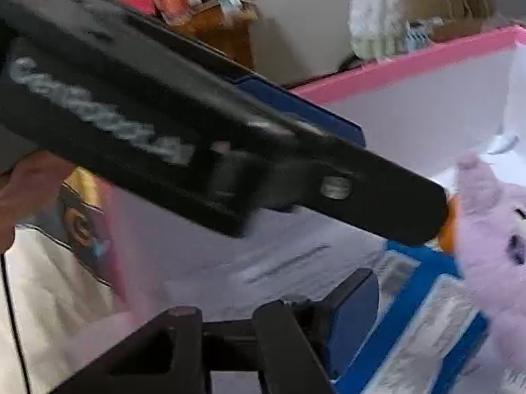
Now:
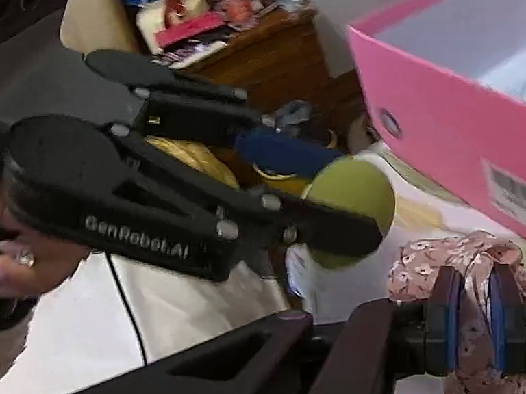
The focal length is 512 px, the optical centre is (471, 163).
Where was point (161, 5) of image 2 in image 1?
out of view
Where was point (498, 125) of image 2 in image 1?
out of view
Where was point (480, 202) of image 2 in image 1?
out of view
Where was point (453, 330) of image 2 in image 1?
on the gripper
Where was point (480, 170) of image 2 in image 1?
out of view
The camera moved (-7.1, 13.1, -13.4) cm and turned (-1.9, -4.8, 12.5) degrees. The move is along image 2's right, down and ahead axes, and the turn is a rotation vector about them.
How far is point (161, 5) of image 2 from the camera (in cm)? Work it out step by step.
Same point in image 1: out of view, so can't triangulate
Depth by eye ≈ 107.8 cm
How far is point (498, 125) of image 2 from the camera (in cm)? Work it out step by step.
Same point in image 1: out of view, so can't triangulate
Depth by eye ≈ 27.2 cm
